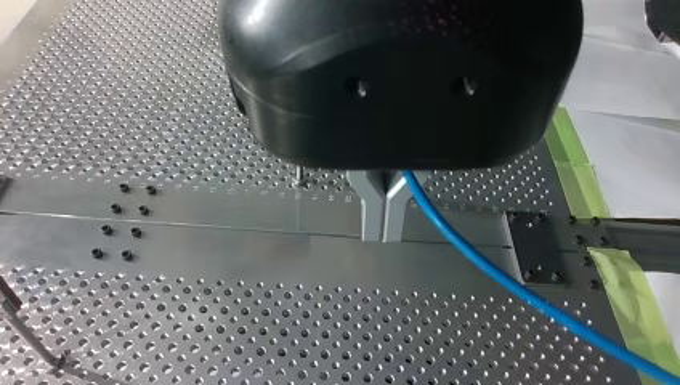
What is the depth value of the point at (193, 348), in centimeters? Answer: 45.3 cm
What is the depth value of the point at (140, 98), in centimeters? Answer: 66.3 cm
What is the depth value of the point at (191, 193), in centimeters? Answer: 56.6 cm
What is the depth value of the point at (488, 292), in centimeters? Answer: 51.5 cm
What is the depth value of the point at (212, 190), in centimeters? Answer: 57.2 cm
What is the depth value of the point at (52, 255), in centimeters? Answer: 49.8 cm
